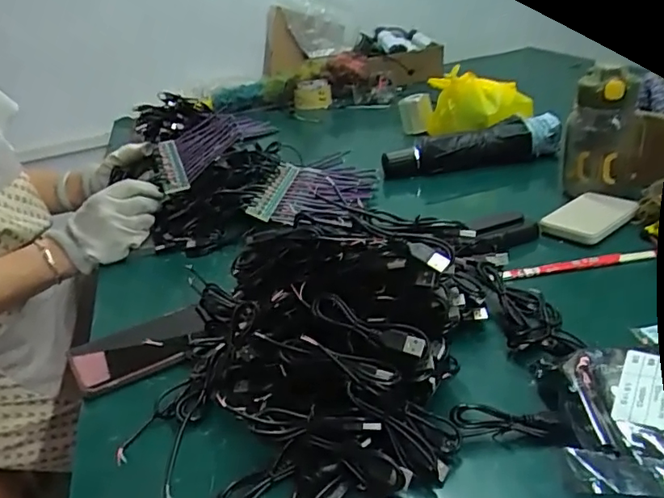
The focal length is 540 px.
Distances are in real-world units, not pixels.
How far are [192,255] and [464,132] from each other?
426 mm

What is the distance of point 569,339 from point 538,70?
1.036 metres

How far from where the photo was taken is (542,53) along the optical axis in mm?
1268

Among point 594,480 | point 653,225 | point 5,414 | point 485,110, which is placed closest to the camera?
point 594,480

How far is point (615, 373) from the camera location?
0.386 metres

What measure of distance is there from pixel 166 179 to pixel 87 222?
0.113 meters

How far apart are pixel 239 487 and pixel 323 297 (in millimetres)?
138

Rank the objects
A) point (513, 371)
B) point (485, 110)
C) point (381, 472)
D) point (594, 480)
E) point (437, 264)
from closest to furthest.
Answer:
point (594, 480) → point (381, 472) → point (437, 264) → point (513, 371) → point (485, 110)

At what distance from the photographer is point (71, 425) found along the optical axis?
74.2 cm

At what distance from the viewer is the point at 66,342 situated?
751 mm

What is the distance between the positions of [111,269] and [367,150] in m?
0.750

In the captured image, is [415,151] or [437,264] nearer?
[437,264]

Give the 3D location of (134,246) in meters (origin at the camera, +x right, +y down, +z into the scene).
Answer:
(-0.250, -0.004, 0.690)

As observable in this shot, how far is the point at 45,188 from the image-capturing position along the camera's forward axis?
84.9cm

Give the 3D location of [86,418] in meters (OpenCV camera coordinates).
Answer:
(-0.198, 0.136, 0.439)

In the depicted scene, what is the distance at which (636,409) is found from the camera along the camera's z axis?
351mm

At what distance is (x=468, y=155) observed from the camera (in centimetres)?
81.4

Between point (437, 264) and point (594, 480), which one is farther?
point (437, 264)

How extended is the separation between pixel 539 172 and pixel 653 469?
1.790ft

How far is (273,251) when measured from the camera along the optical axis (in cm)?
41.8

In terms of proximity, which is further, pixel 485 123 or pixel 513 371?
pixel 485 123

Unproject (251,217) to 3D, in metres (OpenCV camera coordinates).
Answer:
(-0.105, -0.042, 0.713)

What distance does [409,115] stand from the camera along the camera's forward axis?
38.64 inches
